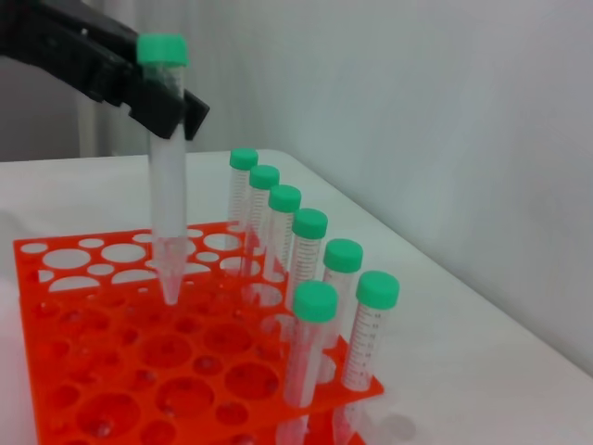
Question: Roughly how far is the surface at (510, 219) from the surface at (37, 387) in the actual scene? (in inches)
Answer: Around 14.8 inches, point to point.

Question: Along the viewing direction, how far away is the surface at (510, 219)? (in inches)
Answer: Maybe 18.8 inches.

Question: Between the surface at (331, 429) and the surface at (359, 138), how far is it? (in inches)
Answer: Just about 15.2 inches.

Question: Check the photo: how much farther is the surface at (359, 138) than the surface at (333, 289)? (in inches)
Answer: Just about 14.6 inches.

